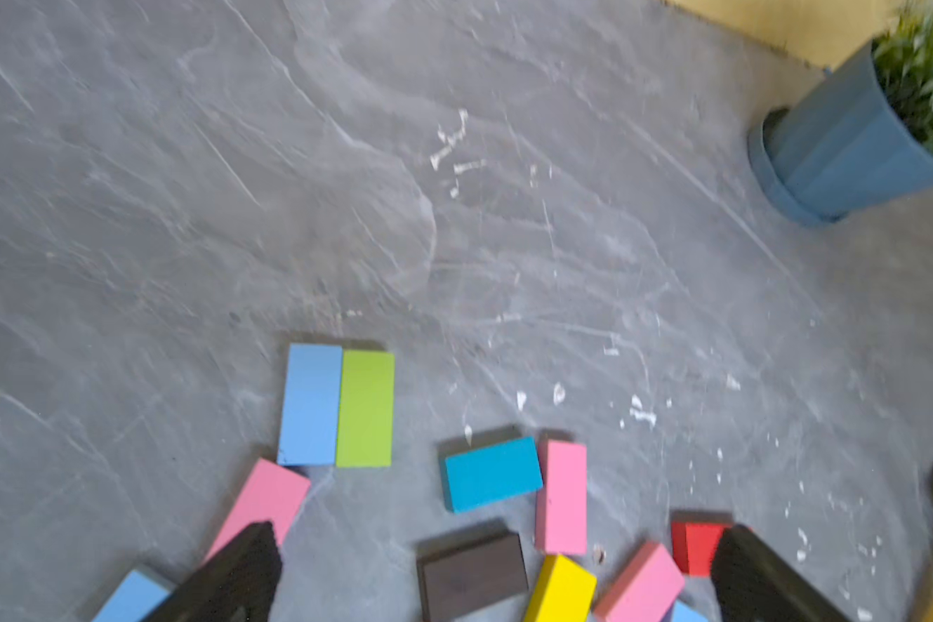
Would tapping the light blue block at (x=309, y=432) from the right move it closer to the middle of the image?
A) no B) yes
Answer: A)
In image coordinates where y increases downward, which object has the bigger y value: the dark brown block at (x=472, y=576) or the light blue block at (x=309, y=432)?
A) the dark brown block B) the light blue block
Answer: A)
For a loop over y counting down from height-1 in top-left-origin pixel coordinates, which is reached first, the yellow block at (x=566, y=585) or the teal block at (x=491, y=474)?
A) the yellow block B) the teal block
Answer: A)
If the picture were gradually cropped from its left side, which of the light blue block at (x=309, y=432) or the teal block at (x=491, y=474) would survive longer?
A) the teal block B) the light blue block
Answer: A)
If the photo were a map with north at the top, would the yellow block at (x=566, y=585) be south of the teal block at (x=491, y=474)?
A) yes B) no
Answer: A)
